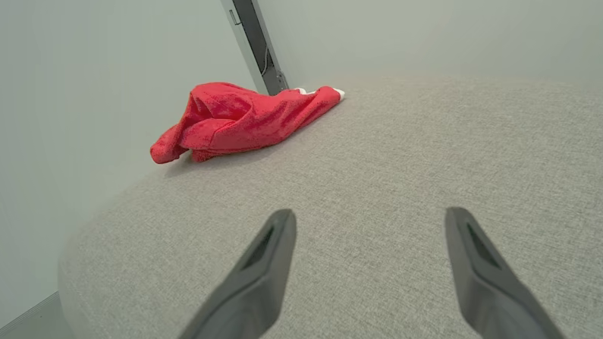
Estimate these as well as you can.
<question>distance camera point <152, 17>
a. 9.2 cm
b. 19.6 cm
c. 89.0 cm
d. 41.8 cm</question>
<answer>c</answer>
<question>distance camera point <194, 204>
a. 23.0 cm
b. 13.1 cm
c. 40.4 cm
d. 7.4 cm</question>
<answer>c</answer>
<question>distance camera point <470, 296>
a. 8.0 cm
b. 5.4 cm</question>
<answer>a</answer>
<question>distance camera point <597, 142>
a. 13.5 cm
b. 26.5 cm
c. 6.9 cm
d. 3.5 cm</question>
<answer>b</answer>
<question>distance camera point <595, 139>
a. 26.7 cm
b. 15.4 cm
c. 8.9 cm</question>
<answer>a</answer>
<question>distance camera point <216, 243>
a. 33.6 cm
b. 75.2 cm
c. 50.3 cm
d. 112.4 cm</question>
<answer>a</answer>
